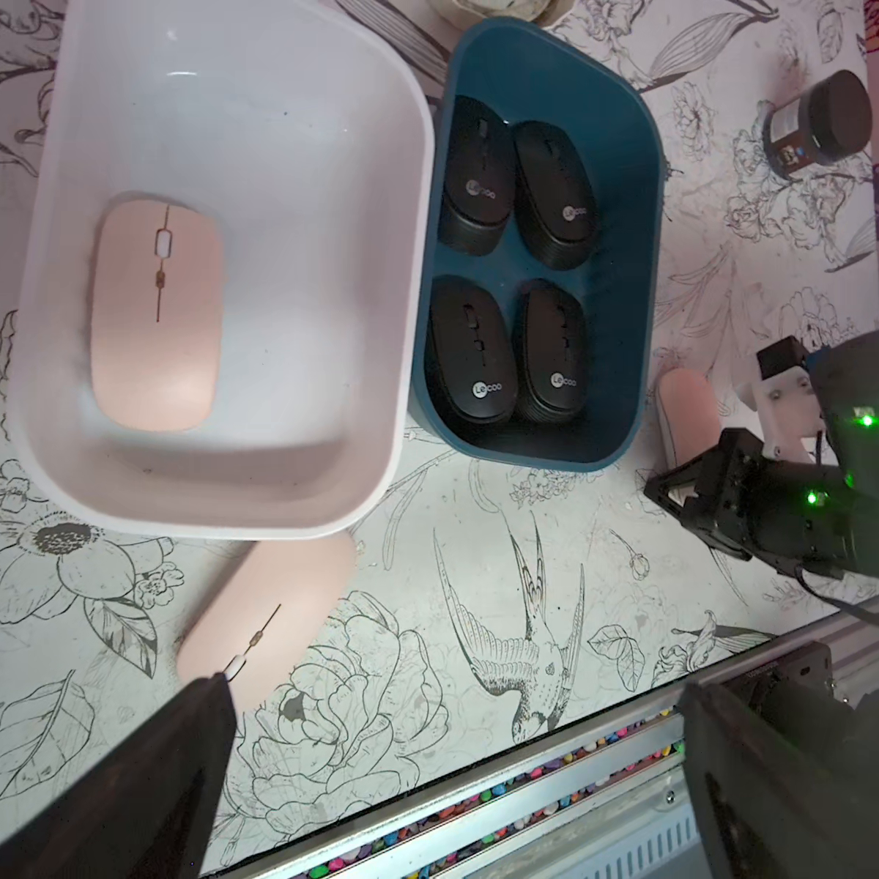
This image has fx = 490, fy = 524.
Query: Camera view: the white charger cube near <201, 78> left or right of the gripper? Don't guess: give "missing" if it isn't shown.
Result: missing
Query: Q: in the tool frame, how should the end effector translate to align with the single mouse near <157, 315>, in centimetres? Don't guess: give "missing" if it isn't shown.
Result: 15.4 cm left, 2.4 cm up.
